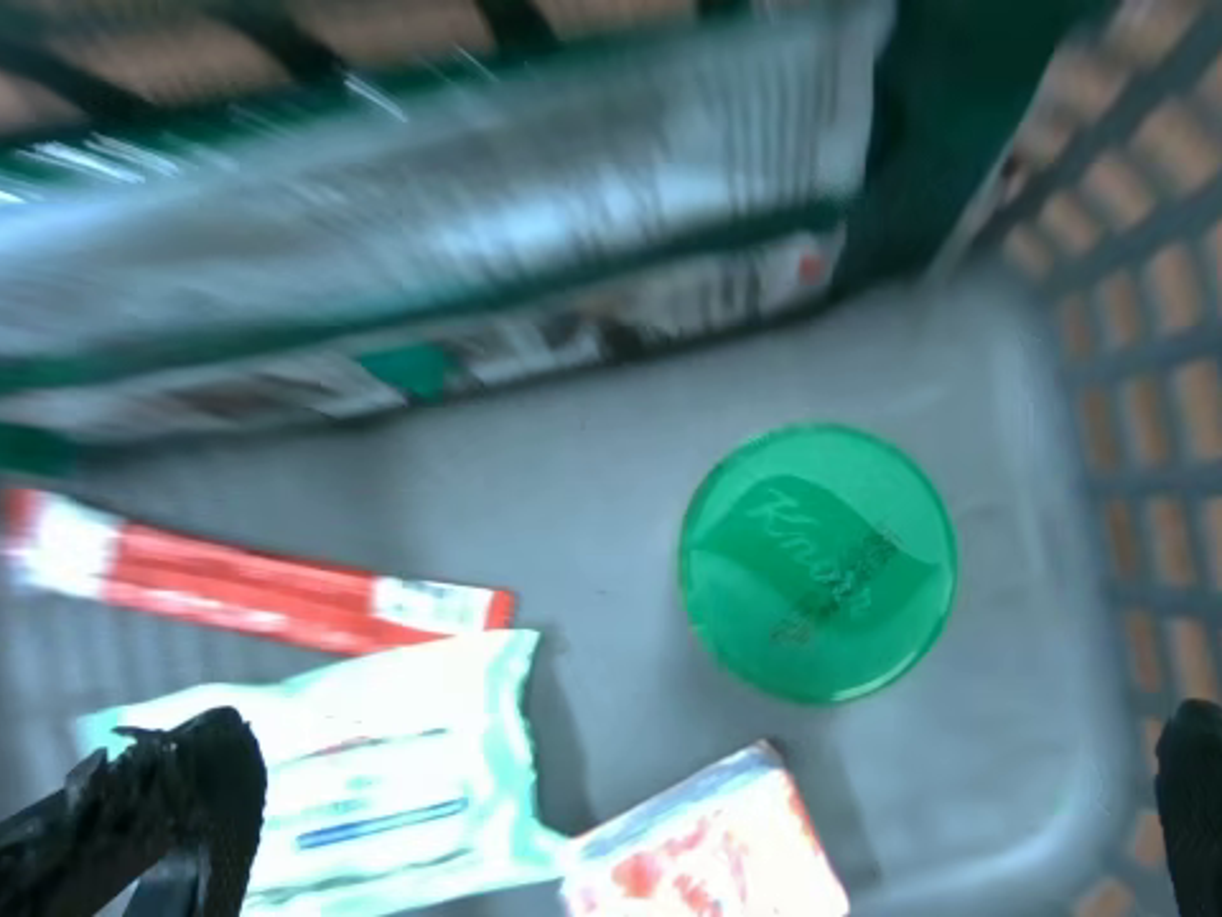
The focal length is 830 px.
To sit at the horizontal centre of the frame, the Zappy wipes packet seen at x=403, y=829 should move right.
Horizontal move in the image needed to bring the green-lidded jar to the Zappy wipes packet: left.
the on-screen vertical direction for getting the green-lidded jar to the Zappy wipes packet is down
